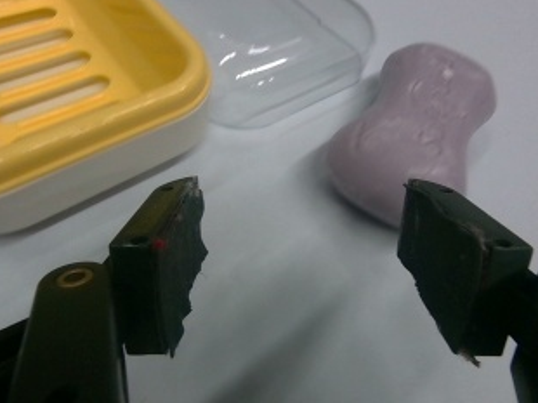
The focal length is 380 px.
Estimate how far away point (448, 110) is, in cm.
14.2
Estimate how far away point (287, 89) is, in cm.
18.2
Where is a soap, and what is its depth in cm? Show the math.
Position in the image: (420, 131)
Endpoints: (371, 102), (467, 170)
Size in pixels = sqrt((467 - 371)^2 + (170 - 102)^2) = 118 px
Actual size: about 4.3 cm
Distance from the camera = focal length * actual size / size in pixels = 380 * 4.3 / 118 = 13.8 cm
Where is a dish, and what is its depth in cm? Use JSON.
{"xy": [37, 98], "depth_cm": 14.7}
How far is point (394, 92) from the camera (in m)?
0.146
